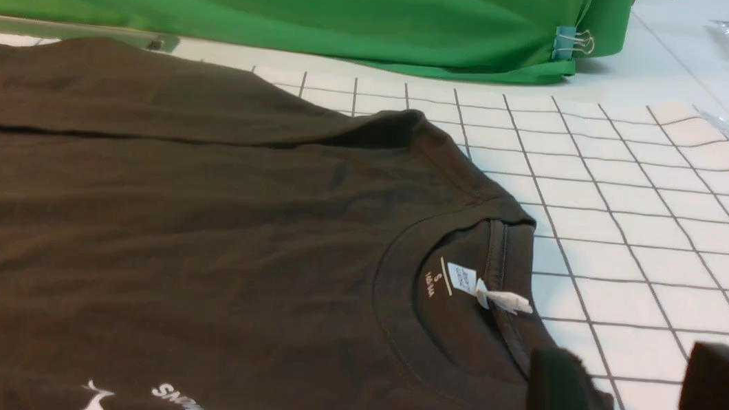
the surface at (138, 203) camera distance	36.0 centimetres
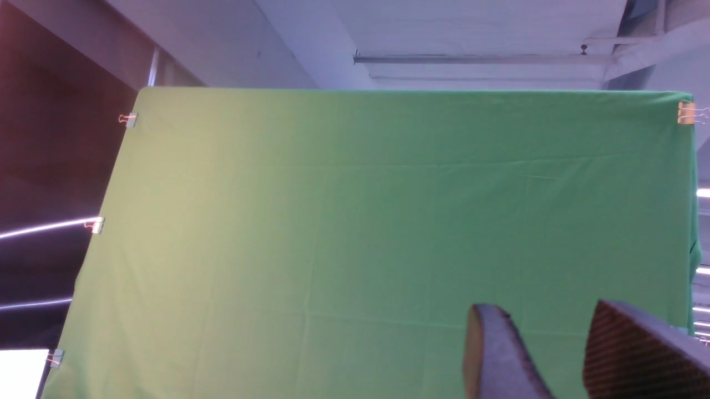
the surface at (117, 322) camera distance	86.7 centimetres
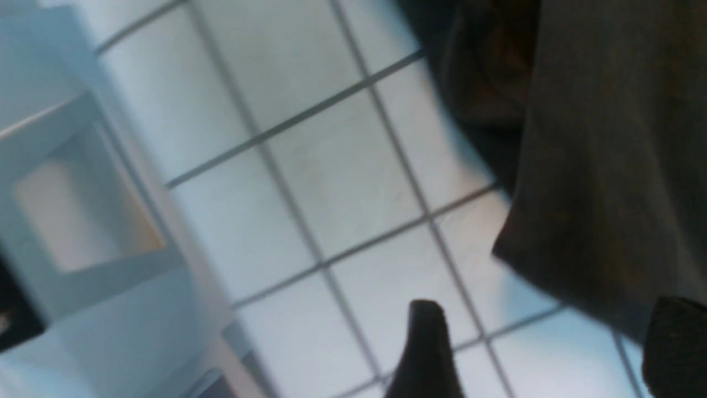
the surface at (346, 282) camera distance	18.6 centimetres
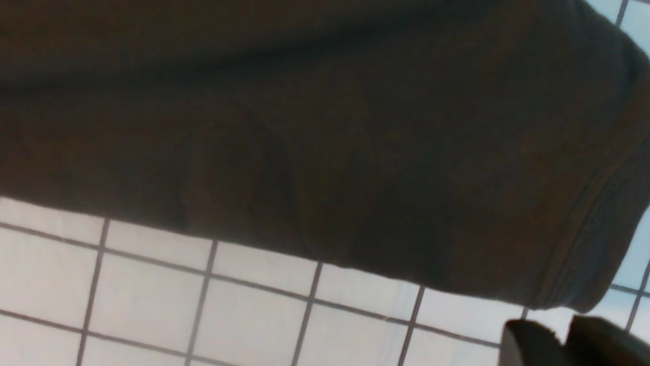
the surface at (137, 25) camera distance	22.8 centimetres
